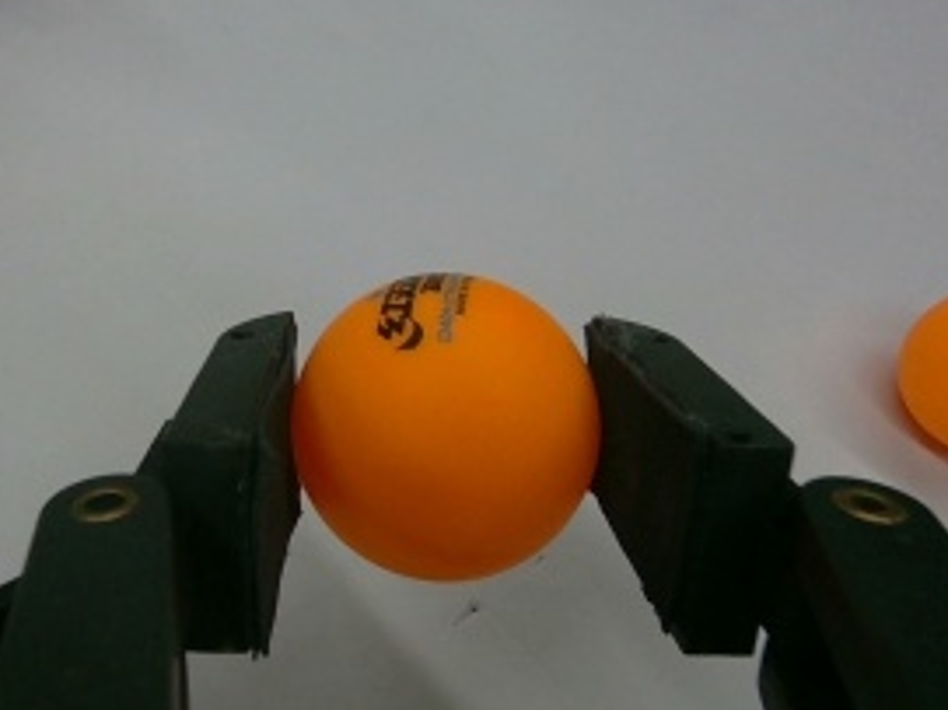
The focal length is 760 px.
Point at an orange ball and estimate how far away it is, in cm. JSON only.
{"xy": [446, 396], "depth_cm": 7.0}
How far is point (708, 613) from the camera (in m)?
0.072
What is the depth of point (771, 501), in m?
0.069
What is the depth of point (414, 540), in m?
0.074
